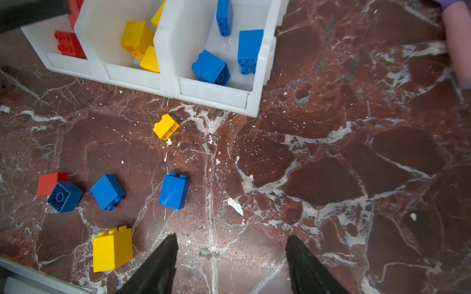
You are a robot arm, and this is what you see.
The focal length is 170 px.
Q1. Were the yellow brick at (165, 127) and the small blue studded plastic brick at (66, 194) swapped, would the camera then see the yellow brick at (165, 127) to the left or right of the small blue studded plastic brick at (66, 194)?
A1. Left

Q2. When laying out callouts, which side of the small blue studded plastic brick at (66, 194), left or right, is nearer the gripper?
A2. Right

